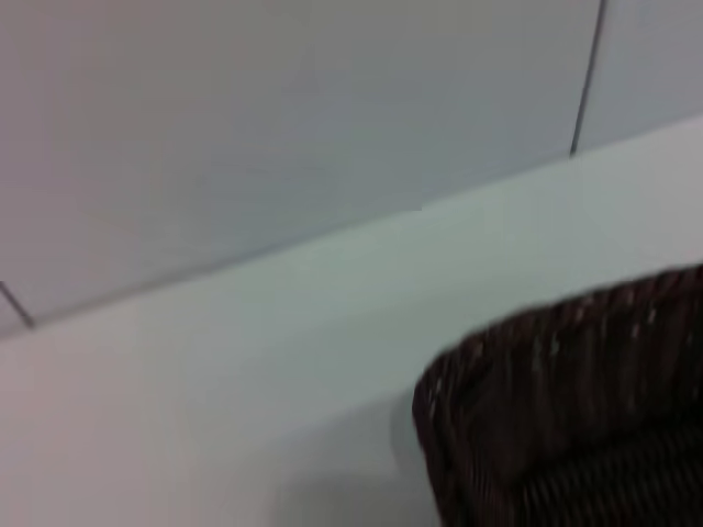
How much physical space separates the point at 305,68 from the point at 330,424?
213 mm

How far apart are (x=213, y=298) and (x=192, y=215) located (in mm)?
72

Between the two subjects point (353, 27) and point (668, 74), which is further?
point (668, 74)

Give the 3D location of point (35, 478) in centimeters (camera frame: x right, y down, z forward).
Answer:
(-18.3, 12.6, 40.0)

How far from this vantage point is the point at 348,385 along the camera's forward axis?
1.396 ft

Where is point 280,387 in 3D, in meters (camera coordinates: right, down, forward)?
(-0.041, 0.078, 0.430)

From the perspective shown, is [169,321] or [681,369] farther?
[169,321]

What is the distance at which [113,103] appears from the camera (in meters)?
0.355

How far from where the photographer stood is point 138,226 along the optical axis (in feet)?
1.401

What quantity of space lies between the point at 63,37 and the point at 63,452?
9.55 inches

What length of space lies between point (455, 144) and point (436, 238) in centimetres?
7.0

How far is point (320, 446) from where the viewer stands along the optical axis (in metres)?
0.402

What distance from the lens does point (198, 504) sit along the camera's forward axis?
38.7 centimetres

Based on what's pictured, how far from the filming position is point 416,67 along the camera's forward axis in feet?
1.356

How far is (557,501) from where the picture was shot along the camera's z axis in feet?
1.169

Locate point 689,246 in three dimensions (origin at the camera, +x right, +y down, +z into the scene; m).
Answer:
(0.236, -0.014, 0.463)

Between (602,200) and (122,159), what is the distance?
0.337 m

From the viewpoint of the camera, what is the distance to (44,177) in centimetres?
36.9

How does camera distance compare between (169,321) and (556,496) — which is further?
(169,321)

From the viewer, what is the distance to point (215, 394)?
1.415 ft

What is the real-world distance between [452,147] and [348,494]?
24.6 cm
